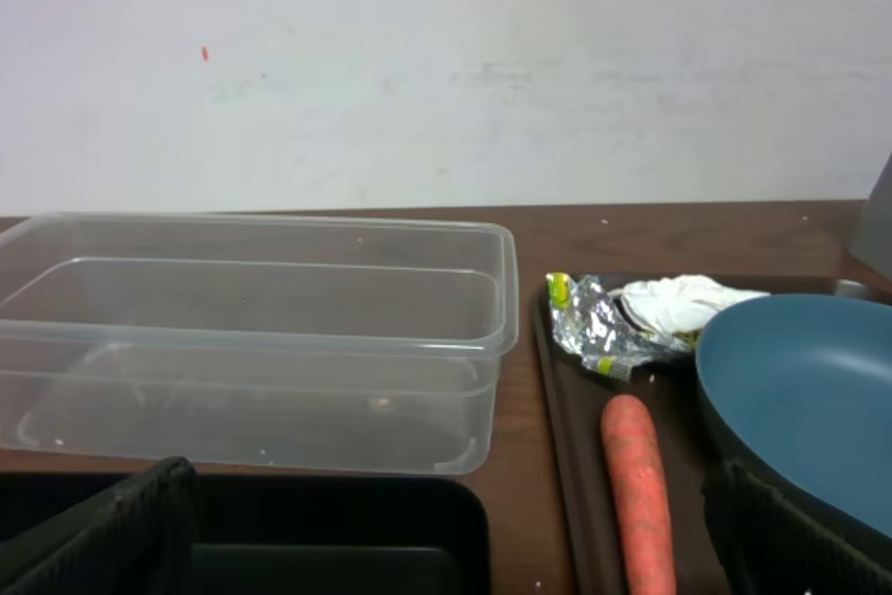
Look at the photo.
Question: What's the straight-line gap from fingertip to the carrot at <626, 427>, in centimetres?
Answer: About 22.0 centimetres.

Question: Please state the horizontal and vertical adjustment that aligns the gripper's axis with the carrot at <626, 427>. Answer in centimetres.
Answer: Right by 9.3 centimetres, then down by 11.9 centimetres.

